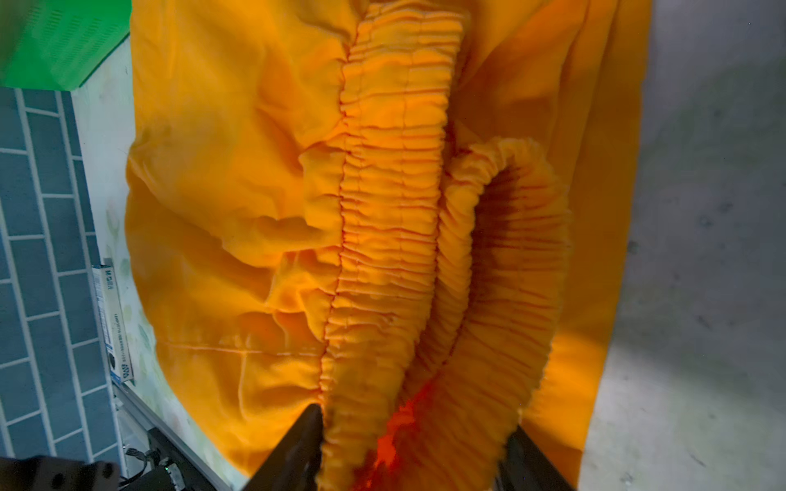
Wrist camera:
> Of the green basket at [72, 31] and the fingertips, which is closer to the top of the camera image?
the green basket at [72, 31]
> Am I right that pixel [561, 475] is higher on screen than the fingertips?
no
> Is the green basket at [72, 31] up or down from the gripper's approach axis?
up
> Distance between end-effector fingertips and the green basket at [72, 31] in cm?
44.5 cm
